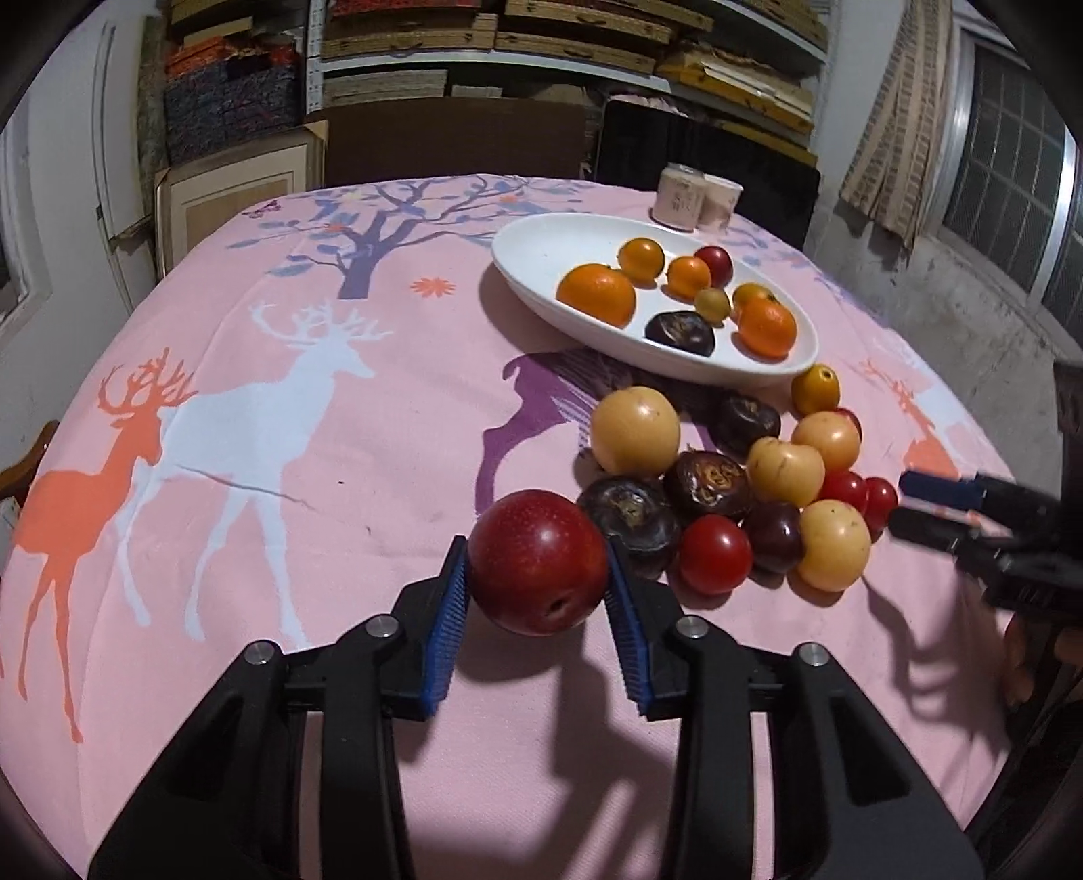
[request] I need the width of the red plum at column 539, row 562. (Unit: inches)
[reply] roughly 1.4 in
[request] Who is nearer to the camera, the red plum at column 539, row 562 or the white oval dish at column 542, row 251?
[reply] The red plum is closer.
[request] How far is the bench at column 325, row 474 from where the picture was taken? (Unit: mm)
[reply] About 163 mm from the camera.
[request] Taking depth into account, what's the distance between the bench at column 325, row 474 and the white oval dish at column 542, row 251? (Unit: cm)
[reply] The distance is about 25.8 cm.
